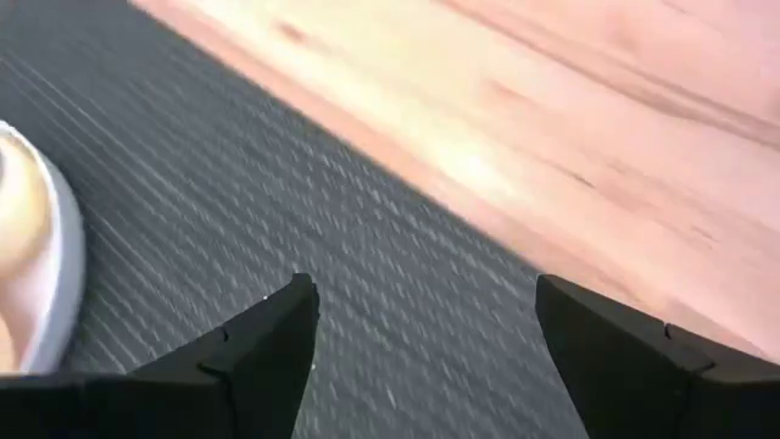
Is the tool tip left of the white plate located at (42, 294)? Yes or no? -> no
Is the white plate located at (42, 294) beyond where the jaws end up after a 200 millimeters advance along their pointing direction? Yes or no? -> no
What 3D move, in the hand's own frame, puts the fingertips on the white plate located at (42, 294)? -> 184 millimeters to the left / 47 millimeters down / 74 millimeters forward
